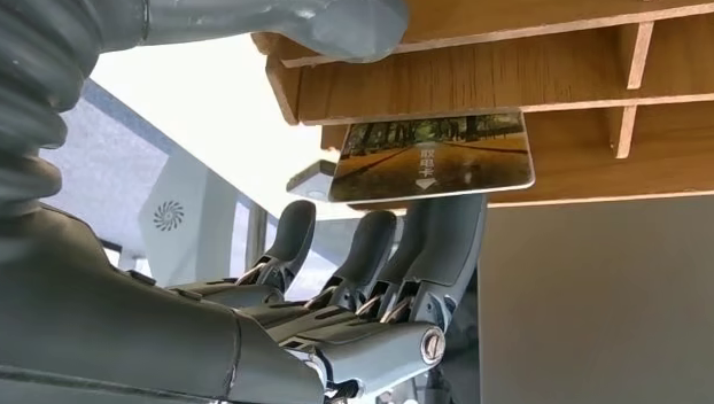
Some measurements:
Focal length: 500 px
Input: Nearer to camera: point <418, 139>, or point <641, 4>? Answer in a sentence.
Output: Between point <641, 4> and point <418, 139>, the nearer to the camera turns out to be point <641, 4>.
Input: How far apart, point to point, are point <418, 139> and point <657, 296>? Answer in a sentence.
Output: The vector from point <418, 139> to point <657, 296> has a length of 18.9 cm.
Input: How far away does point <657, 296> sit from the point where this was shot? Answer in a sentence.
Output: In camera coordinates, point <657, 296> has a depth of 25.1 cm.
